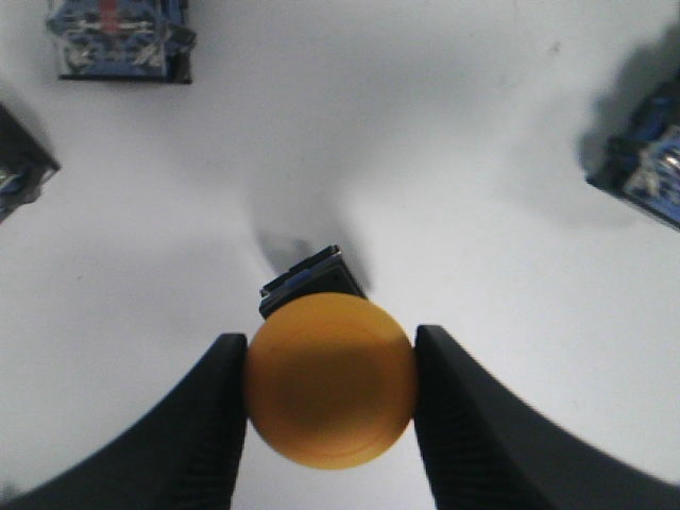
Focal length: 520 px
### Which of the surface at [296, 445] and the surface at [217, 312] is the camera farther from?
surface at [217, 312]

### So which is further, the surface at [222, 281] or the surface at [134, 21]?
surface at [222, 281]

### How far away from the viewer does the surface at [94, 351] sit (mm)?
216

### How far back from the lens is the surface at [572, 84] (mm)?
187

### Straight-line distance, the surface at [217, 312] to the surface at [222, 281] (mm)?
14

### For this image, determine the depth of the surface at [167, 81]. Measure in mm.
170

